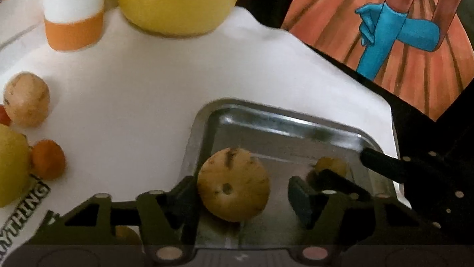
* **width of the small yellow fruit at column 233, row 183 in scene:** 4.7 centimeters
* **nearer the camera, the small yellow fruit at column 233, row 183 or the yellow bowl:** the small yellow fruit
* **the yellow bowl at column 183, row 6 ↔ the small yellow fruit at column 233, row 183 distance:** 21.2 centimeters
